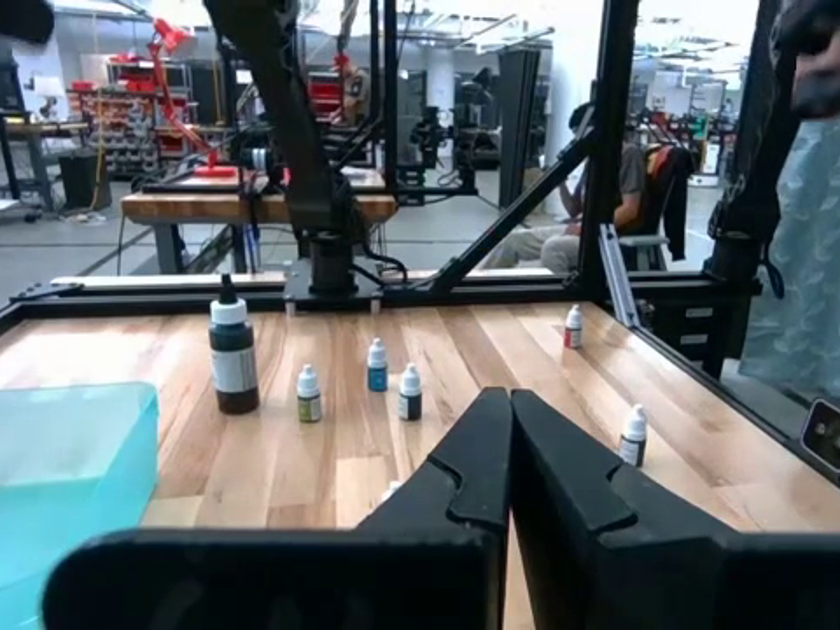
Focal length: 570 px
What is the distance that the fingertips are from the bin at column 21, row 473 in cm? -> about 44.6 cm
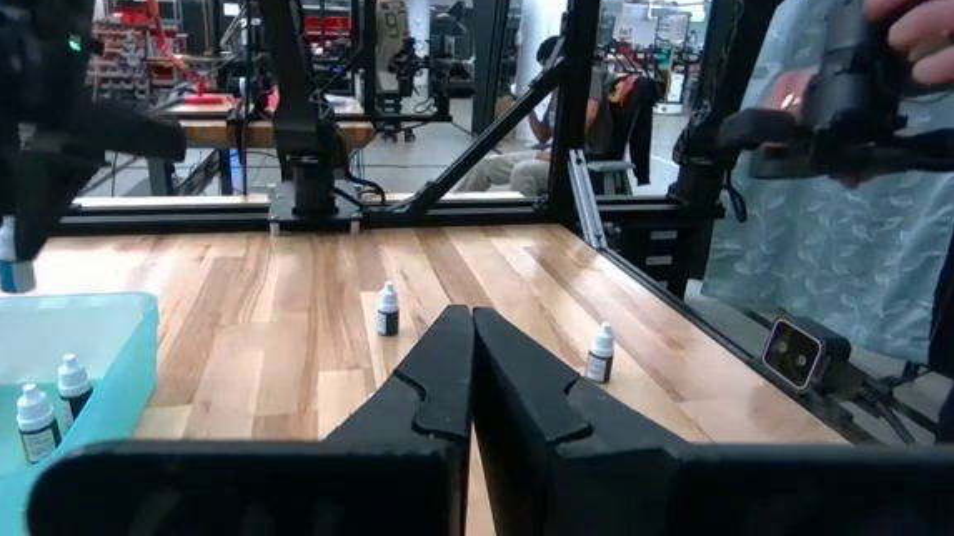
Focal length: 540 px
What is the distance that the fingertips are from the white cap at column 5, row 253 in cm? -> about 34.7 cm
